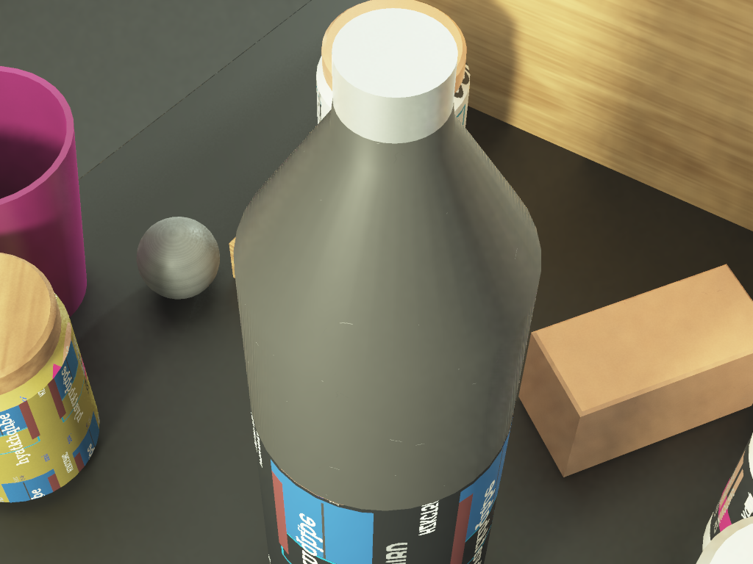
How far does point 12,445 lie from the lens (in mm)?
543

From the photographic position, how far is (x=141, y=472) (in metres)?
0.60

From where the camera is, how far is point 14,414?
1.728 feet

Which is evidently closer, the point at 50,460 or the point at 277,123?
the point at 50,460

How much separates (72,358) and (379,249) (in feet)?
0.81

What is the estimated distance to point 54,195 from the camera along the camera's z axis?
56.4cm

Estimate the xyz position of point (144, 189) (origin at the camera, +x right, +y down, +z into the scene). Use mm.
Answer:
(-121, -48, 693)

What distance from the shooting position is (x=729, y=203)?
67.7cm

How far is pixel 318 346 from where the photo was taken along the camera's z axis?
0.35m

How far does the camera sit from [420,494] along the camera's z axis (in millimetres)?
412

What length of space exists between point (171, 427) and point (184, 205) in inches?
5.14

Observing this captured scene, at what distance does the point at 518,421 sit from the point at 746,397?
4.12 inches

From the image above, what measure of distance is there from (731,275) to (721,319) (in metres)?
0.03

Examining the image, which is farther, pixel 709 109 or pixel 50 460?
pixel 709 109

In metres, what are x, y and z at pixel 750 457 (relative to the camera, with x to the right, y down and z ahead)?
(0.143, 0.067, 0.510)

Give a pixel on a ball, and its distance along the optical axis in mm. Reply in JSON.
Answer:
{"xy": [178, 258], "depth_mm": 623}

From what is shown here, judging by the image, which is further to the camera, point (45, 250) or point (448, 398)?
point (45, 250)

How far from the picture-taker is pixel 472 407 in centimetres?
38.1
